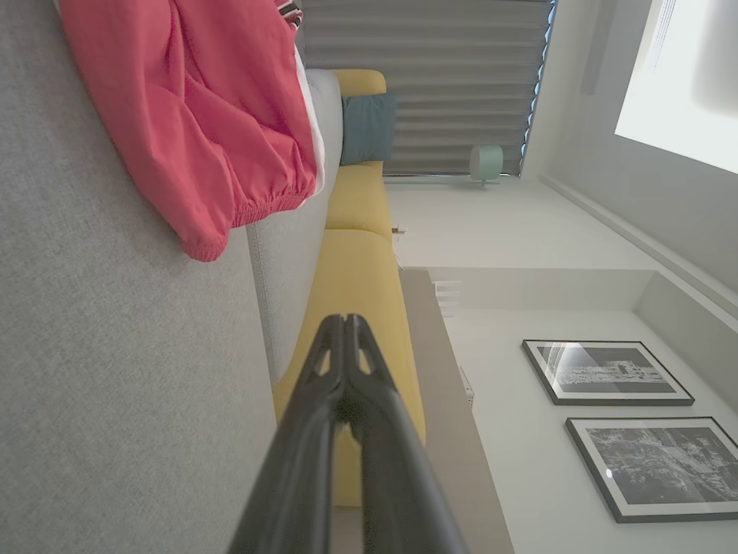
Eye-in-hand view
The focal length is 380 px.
[request] How far into the scene is the spot at pixel (691,60), counting from the camera? A rough figure will do.
[reply] 8 feet
[request] How far into the scene is the spot at pixel (446,185), counting from the camera? A rough figure will do.
[reply] 12 feet
[request] How far into the scene is the spot at pixel (518,437), counting from the camera? A rough figure will do.
[reply] 5 feet
[request] How far into the scene is the spot at pixel (666,183), counting from the camera? A rough figure will do.
[reply] 8 feet
[request] How far into the scene is the spot at pixel (480,204), counting from the camera? A rough figure will do.
[reply] 10 feet
